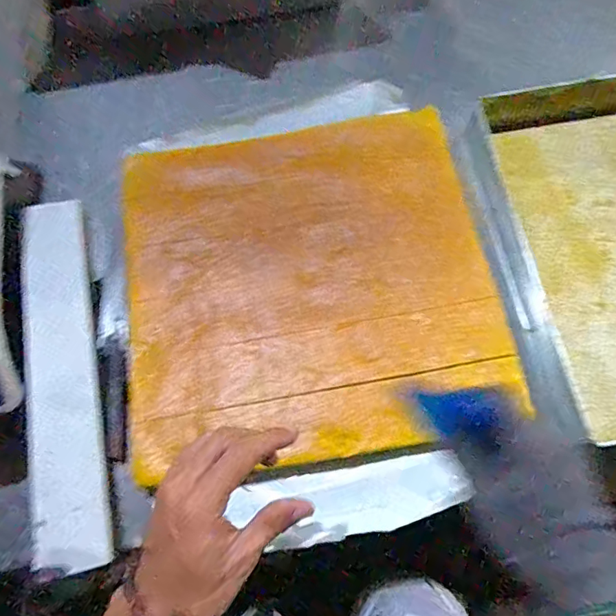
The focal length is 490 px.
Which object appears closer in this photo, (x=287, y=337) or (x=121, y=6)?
(x=287, y=337)

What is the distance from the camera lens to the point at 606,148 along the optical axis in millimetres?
672

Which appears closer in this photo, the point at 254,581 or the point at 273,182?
the point at 254,581

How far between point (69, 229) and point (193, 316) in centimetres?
22.5

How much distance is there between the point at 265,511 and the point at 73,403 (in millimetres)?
341

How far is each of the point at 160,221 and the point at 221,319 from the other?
15.0cm

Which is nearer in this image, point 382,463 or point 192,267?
point 382,463

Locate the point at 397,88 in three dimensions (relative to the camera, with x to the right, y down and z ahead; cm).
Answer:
(13.8, -33.9, 75.5)

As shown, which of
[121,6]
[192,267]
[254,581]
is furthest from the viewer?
[121,6]

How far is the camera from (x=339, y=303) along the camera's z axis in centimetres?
58.3

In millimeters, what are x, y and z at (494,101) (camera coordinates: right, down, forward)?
(241, -267, 631)

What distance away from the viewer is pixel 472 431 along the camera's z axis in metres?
0.52

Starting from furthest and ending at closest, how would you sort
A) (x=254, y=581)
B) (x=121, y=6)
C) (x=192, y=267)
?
1. (x=121, y=6)
2. (x=192, y=267)
3. (x=254, y=581)

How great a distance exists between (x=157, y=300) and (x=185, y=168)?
18.2cm

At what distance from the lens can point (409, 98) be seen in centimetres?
74.9

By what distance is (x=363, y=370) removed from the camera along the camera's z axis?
1.800ft

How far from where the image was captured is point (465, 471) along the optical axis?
513mm

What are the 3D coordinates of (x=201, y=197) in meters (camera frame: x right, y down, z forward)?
(-0.136, -0.142, 0.630)

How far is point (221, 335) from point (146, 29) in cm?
48.2

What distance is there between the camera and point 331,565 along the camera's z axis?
0.51 m

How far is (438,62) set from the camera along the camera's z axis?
77.0cm

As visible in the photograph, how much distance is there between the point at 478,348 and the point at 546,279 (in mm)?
154

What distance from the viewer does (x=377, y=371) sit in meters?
0.55
